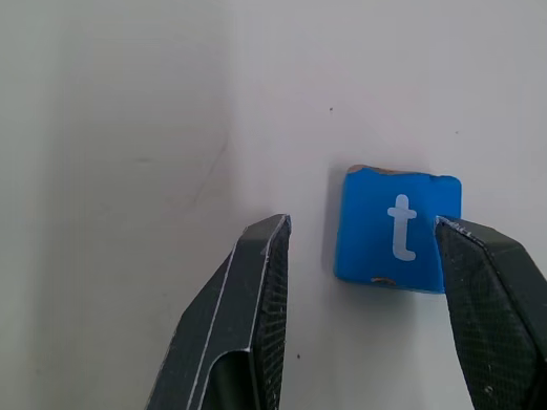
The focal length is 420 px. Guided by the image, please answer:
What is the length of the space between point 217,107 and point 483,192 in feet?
0.265

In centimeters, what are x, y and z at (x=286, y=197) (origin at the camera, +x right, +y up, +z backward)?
(0.4, 0.2, -11.5)

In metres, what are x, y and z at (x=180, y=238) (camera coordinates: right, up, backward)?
(-0.024, -0.009, -0.110)

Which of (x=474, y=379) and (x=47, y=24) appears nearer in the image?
(x=474, y=379)

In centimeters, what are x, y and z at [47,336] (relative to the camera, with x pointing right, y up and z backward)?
(-5.3, -3.1, -10.0)

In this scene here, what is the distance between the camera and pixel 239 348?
61 millimetres

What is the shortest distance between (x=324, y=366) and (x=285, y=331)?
0.56 inches

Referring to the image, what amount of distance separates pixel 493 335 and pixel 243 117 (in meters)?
0.084

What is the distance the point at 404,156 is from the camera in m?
0.119

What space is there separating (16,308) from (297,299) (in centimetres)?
6.8

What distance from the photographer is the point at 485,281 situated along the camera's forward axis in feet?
0.230

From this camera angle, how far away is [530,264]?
0.228ft

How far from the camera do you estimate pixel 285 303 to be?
0.098 m

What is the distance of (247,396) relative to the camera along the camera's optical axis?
0.210ft

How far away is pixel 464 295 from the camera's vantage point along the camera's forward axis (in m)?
0.081

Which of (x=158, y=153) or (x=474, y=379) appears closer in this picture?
(x=474, y=379)

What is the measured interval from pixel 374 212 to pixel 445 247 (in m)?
0.019

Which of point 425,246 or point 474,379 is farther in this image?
point 425,246

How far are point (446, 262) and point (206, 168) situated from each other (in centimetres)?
6.7

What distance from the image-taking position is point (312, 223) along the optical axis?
113 millimetres

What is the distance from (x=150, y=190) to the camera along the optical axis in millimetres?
113
